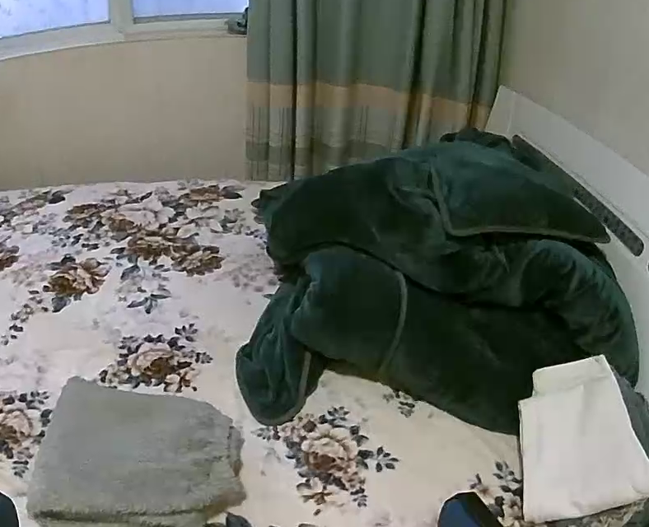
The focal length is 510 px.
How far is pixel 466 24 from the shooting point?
5.023ft

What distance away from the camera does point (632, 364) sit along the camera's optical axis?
2.868ft

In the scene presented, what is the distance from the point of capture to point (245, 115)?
173.8 centimetres

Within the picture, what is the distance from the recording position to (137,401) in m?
0.856

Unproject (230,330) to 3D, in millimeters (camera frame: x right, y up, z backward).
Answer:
(-198, -141, -1042)

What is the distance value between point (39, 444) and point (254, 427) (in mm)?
397

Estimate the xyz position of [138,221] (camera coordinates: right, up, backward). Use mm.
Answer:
(-525, 129, -1372)

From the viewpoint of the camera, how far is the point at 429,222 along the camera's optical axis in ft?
3.029

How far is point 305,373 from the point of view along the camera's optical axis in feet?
2.965

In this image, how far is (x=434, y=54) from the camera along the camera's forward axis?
159.8 centimetres

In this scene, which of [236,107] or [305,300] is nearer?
[305,300]

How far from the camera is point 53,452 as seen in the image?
0.740 metres

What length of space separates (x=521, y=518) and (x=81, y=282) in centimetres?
109.9

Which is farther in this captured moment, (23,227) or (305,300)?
(23,227)

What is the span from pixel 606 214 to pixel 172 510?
1.118m

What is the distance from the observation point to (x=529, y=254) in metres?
0.905

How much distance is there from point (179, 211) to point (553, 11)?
51.93 inches

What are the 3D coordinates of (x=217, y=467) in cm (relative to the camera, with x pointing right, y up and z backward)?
(-17.1, -33.5, -76.6)

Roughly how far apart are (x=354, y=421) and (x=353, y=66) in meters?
1.232

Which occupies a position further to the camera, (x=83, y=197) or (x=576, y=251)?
(x=83, y=197)

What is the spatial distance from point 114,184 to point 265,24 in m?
0.737
